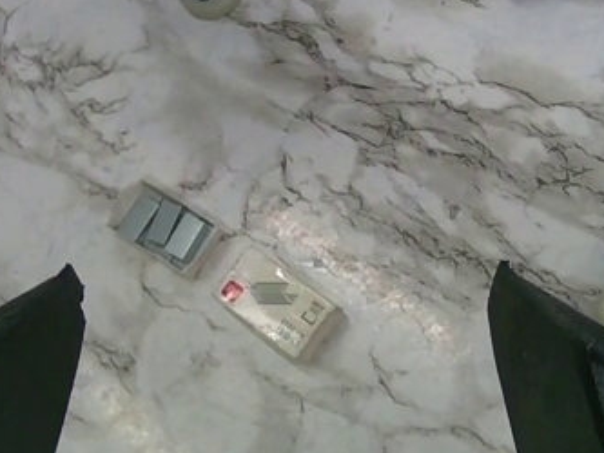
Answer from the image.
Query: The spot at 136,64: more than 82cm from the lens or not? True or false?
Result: False
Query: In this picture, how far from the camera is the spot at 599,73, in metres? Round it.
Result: 0.35
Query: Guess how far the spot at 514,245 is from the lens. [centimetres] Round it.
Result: 33
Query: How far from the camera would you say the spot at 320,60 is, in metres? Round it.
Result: 0.39
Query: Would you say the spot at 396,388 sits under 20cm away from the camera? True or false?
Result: False
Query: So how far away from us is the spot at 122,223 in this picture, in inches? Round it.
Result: 15
